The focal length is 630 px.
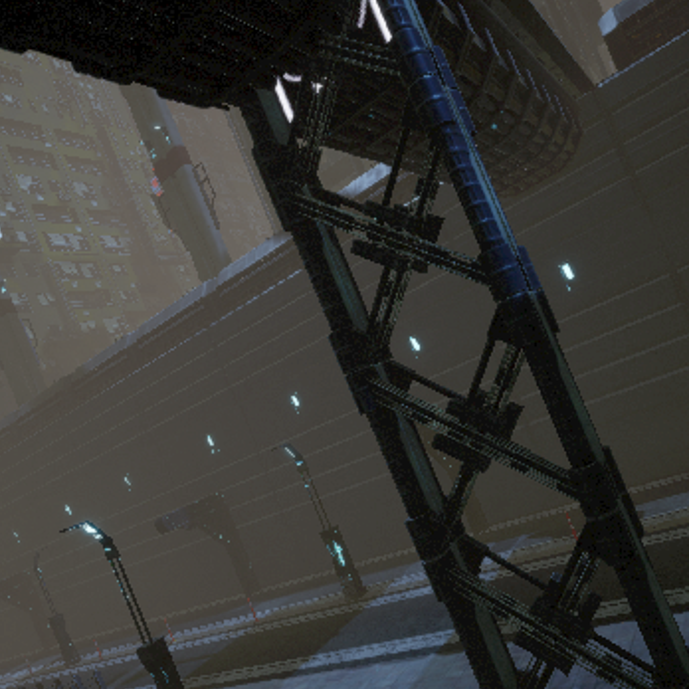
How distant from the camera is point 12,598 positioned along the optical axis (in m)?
37.6

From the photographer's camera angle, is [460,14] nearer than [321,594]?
Yes

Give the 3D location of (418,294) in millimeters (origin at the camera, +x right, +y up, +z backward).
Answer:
(2745, 1734, -23136)

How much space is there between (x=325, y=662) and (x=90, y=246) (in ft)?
196

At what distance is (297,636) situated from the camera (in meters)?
18.8

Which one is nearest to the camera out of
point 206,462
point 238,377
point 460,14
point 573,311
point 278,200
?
point 278,200

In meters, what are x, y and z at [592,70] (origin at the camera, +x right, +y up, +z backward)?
(14.02, 15.17, -36.48)

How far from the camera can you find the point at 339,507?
25964mm

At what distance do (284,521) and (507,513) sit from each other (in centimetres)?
1034

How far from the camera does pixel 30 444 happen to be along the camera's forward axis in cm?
3694

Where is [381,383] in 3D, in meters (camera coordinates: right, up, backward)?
(0.56, -0.60, -9.31)

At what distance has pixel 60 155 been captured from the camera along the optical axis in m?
68.9

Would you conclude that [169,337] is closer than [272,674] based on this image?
No

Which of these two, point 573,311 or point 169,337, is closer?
point 573,311

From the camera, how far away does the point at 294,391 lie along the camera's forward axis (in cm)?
2685

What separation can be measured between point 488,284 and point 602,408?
13.8 metres

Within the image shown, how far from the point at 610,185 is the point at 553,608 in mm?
15036

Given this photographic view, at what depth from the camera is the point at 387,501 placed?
983 inches

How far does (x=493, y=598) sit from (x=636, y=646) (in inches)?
137

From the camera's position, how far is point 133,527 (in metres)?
33.1

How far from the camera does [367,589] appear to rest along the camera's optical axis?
21.0 metres

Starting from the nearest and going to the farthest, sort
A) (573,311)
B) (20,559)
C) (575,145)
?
(575,145) → (573,311) → (20,559)

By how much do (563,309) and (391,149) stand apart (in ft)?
33.2
